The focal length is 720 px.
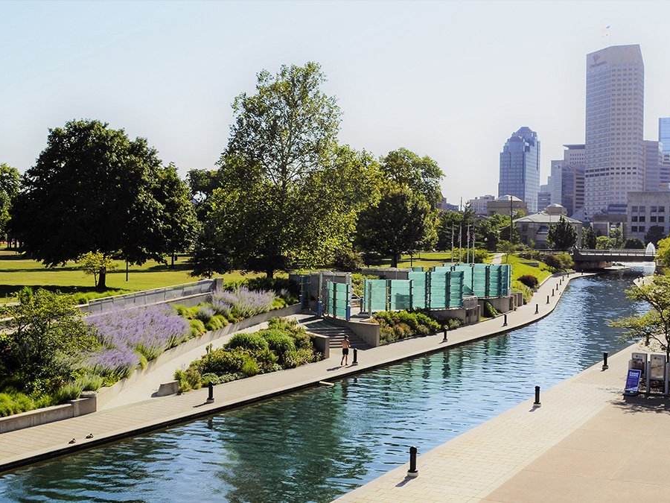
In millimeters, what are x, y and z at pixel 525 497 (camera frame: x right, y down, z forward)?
(4519, 5820, 17139)

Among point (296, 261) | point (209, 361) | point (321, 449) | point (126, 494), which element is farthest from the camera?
point (296, 261)

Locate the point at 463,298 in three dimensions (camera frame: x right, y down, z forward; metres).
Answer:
(10.33, 3.78, 58.11)

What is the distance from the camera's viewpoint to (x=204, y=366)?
3293 centimetres

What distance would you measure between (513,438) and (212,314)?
22765 millimetres

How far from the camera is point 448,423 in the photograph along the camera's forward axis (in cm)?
2667

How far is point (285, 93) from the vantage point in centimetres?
5585

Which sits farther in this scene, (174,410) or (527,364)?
(527,364)

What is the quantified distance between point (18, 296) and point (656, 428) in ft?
80.6

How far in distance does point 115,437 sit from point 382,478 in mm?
9406

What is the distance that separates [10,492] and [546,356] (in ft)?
108

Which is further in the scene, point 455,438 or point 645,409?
point 645,409

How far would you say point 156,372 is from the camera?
33.0 metres

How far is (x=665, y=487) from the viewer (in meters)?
18.1

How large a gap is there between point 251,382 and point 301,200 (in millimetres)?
25393

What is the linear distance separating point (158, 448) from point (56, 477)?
3.57 meters

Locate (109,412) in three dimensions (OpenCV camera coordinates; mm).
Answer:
(-8259, 5896, 26082)

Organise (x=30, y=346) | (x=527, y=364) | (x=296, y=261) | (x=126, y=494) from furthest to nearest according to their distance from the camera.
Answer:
1. (x=296, y=261)
2. (x=527, y=364)
3. (x=30, y=346)
4. (x=126, y=494)

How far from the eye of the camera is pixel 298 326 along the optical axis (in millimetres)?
44048

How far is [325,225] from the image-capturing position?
187 feet

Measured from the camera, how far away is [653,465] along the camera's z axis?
2011 centimetres

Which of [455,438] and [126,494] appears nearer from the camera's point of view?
[126,494]

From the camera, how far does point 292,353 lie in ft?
122
